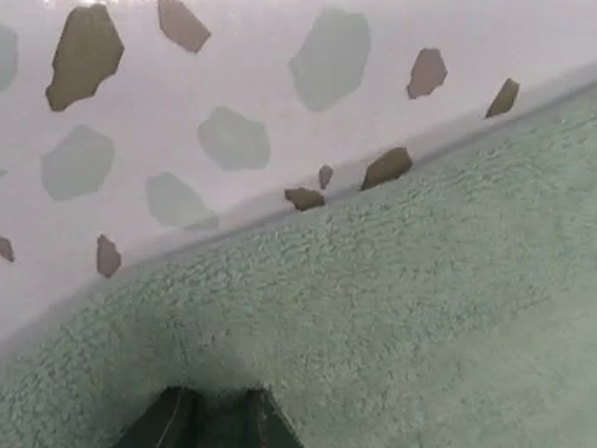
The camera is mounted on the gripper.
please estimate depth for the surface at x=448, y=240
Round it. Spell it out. fifteen centimetres
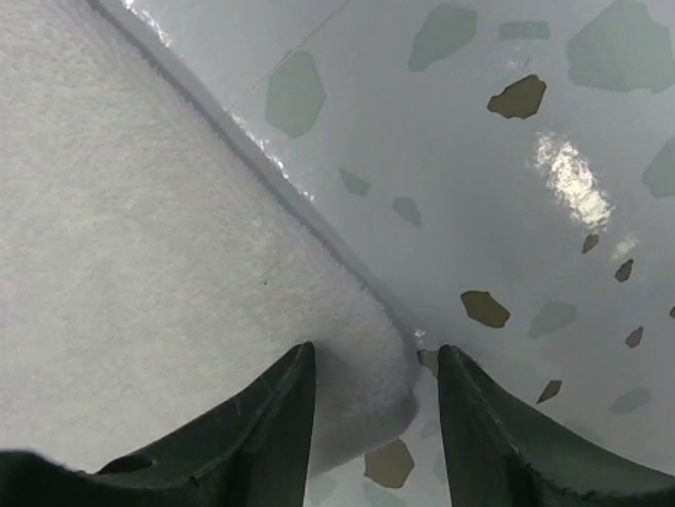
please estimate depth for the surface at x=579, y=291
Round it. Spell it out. fourteen centimetres
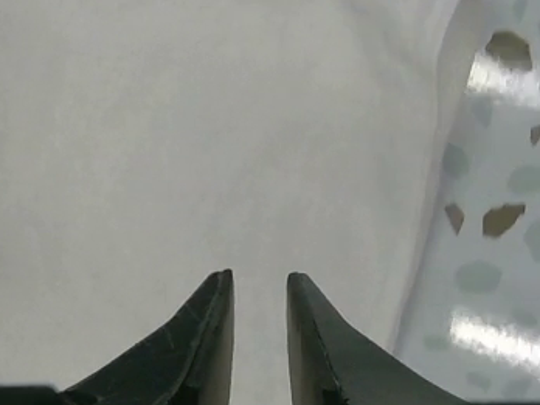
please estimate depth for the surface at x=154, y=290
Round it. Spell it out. thirty centimetres
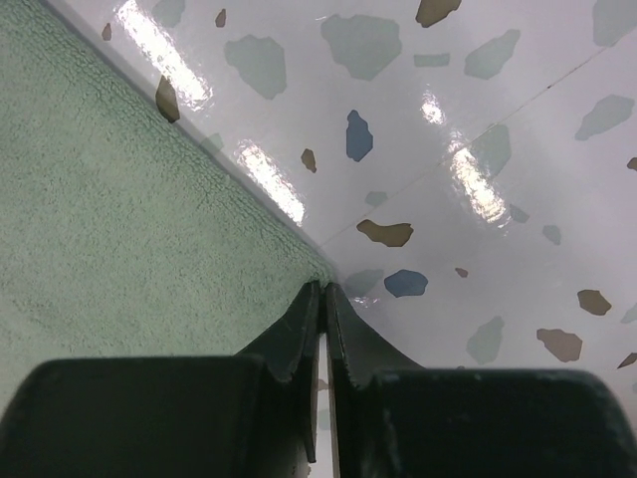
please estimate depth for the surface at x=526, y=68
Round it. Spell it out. twelve centimetres
